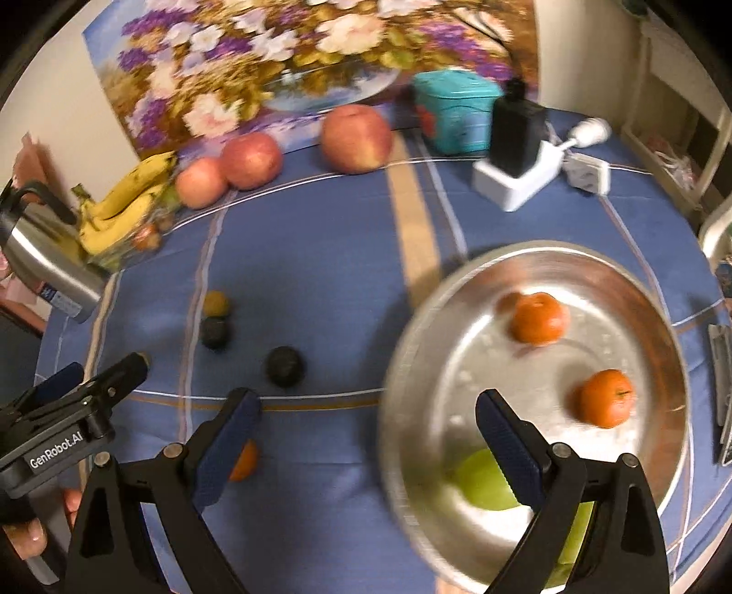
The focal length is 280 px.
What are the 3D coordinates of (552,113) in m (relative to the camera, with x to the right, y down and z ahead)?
(0.307, -0.327, 0.290)

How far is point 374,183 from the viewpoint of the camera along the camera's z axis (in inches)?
10.05

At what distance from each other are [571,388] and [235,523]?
258mm

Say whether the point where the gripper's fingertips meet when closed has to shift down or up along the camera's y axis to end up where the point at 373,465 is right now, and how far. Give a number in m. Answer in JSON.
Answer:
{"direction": "down", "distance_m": 0.057}

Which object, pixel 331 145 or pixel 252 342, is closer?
pixel 252 342

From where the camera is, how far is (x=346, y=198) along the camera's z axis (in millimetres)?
252

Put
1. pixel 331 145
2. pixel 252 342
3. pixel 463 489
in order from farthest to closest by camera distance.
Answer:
pixel 331 145, pixel 252 342, pixel 463 489

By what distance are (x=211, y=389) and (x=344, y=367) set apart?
11.4 cm

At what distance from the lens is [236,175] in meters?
0.270

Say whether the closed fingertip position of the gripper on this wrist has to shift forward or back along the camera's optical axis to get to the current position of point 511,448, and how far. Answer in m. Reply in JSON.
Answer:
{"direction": "back", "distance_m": 0.054}

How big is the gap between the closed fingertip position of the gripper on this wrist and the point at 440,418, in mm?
60

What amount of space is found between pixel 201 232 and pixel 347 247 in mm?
193

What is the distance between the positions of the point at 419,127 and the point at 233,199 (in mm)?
252

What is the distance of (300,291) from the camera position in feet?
0.710

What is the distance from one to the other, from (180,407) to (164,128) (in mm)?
368

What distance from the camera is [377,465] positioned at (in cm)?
15.5

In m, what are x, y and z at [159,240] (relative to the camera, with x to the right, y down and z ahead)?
(-0.271, -0.097, 0.289)

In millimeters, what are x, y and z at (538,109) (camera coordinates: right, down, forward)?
(135, -159, 142)

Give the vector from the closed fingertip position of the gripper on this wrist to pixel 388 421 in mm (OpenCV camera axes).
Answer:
(11, 19, 8)

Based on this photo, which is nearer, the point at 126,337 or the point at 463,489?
the point at 463,489

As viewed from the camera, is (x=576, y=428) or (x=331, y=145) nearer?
(x=576, y=428)

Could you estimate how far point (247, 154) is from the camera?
25.6 centimetres

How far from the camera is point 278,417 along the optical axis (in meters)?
0.179

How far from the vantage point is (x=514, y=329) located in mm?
173

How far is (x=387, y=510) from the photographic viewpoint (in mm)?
141

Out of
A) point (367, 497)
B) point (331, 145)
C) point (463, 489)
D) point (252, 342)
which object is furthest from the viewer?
point (331, 145)

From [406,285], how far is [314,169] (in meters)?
0.191
